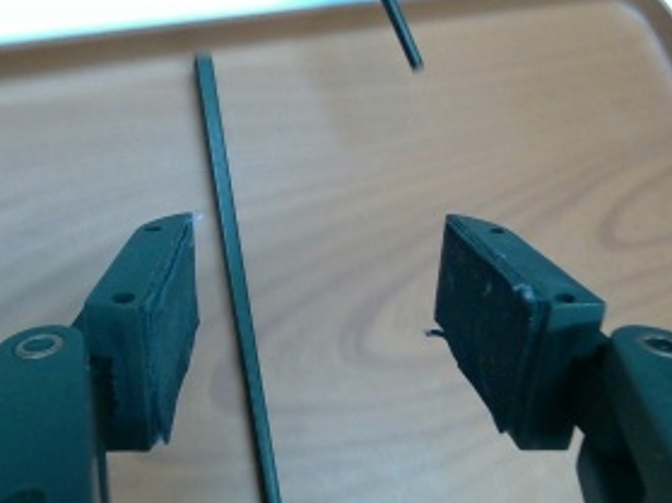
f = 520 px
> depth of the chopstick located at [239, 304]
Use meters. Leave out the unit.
0.165
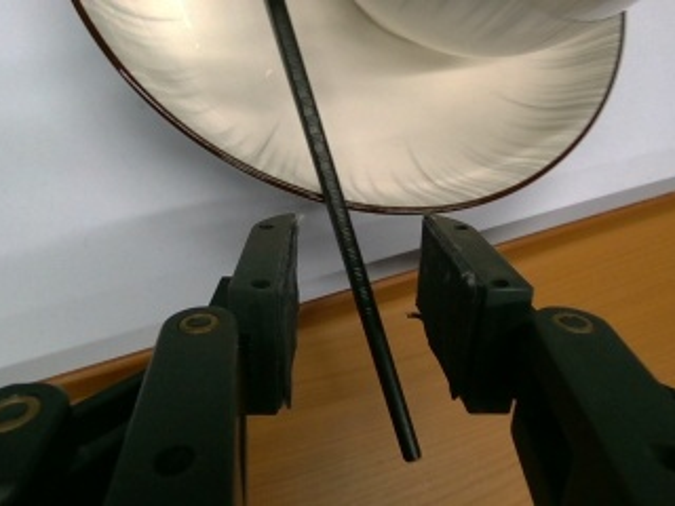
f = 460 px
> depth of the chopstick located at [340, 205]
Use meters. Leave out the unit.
0.107
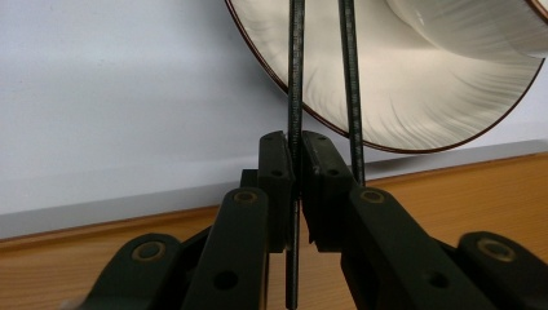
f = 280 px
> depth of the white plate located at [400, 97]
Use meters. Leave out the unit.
0.144
